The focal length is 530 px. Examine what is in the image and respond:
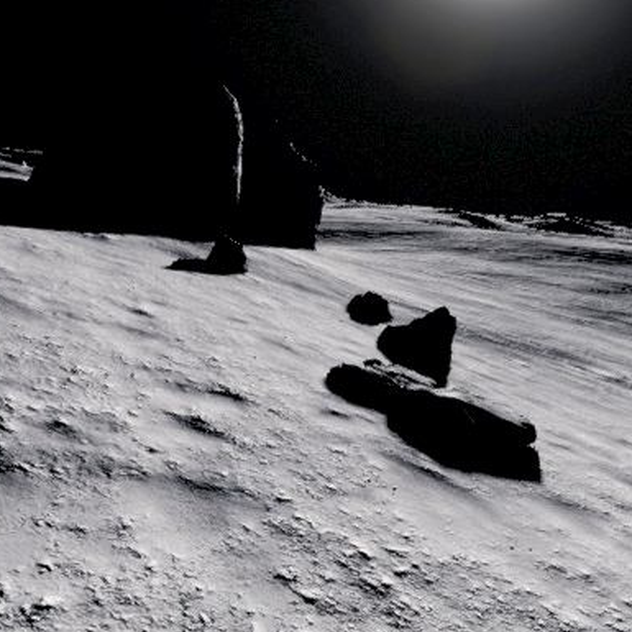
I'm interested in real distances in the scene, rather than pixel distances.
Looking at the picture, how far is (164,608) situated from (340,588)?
1.14 meters

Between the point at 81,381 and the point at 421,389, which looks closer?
the point at 81,381

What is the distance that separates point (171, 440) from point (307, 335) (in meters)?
6.28

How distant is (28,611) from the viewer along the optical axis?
7.79ft

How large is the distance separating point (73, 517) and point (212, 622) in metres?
1.14

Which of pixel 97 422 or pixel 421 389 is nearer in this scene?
pixel 97 422

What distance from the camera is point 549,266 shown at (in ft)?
178

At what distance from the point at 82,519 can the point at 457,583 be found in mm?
2609

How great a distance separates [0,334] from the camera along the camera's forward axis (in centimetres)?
584

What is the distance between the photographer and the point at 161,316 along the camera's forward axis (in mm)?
8701

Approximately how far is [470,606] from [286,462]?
1963 millimetres

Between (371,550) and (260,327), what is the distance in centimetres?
656

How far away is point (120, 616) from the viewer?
2.51m

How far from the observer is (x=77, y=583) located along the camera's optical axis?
8.63 ft

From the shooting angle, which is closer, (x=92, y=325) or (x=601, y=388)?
(x=92, y=325)

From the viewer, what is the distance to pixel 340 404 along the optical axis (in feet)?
22.5

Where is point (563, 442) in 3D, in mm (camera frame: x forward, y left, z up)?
(8743, -4095, -2128)

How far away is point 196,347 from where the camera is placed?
7527 mm

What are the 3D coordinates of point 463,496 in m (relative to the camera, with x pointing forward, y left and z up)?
(5.20, -1.47, -1.82)

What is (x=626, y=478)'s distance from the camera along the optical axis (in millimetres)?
7781

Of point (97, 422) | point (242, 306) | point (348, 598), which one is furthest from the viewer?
point (242, 306)

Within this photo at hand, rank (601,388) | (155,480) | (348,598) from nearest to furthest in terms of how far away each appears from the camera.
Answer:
(348,598) → (155,480) → (601,388)

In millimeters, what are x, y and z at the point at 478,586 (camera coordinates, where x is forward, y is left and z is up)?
(3710, -1172, -1971)
